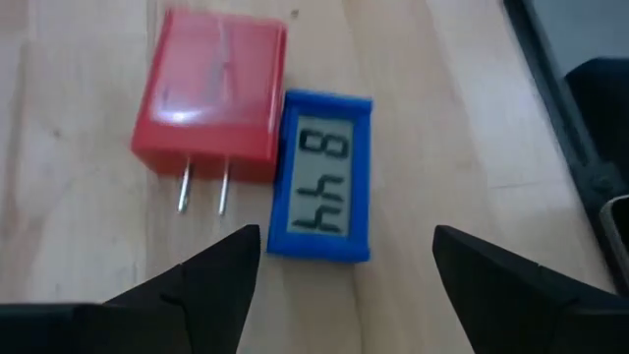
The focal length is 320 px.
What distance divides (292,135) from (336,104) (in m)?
0.020

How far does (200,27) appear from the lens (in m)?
0.104

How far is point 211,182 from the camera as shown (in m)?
0.119

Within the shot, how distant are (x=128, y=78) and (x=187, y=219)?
64 mm

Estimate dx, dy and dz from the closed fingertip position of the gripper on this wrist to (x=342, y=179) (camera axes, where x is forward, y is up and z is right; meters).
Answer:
(0.000, 0.019, -0.001)

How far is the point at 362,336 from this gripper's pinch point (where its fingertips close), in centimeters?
3.6

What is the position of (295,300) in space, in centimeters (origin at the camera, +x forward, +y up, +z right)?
(11.0, -4.2, -0.8)

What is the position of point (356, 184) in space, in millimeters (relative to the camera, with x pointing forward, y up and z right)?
(109, -1, 13)

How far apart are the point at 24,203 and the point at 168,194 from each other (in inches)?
1.85

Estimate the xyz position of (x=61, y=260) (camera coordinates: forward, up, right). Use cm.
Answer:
(10.4, -2.6, -8.5)

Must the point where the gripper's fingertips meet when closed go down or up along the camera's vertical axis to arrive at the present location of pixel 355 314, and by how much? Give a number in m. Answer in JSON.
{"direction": "down", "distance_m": 0.028}

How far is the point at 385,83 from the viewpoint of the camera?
5.69 inches

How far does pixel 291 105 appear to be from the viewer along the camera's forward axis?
0.373 feet

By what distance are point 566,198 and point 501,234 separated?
39mm

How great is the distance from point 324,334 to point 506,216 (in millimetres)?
89

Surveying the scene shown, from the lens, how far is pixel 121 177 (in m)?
0.115

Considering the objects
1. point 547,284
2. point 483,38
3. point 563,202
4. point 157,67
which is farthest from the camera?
point 483,38

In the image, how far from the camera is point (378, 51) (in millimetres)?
150

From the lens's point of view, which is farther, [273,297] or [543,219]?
[543,219]

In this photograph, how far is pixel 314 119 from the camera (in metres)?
0.115

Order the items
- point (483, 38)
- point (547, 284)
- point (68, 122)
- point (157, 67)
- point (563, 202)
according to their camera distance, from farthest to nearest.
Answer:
1. point (483, 38)
2. point (563, 202)
3. point (68, 122)
4. point (157, 67)
5. point (547, 284)

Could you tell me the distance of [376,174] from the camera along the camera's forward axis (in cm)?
13.0

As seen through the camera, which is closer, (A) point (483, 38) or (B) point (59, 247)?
(B) point (59, 247)

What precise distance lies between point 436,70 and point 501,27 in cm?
5.2

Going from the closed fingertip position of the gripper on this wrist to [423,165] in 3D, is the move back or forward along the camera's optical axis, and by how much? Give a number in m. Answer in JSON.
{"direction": "forward", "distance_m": 0.024}

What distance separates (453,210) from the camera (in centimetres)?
12.9
